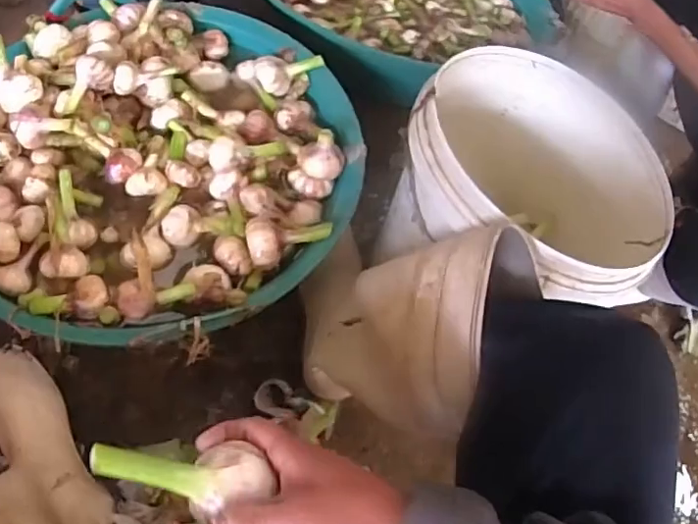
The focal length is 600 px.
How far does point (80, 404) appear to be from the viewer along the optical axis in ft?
2.081

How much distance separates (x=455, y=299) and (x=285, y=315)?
29.7cm

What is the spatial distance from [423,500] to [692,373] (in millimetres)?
768

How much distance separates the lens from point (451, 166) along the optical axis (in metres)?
0.535

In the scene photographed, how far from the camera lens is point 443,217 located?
22.05 inches

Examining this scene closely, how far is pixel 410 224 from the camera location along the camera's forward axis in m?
0.639

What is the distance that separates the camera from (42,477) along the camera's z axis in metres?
0.488

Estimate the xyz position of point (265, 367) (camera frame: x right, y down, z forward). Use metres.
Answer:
(-0.099, 0.125, 0.699)

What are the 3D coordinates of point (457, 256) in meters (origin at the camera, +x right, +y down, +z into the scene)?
(0.092, -0.007, 0.505)

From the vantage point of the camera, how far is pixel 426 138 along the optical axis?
0.568 meters

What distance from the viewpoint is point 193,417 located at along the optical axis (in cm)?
66.2

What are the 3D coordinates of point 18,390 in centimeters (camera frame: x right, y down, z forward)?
(-34.5, 12.6, 55.0)

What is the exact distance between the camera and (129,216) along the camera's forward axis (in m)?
0.643

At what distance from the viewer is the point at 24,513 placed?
389 millimetres
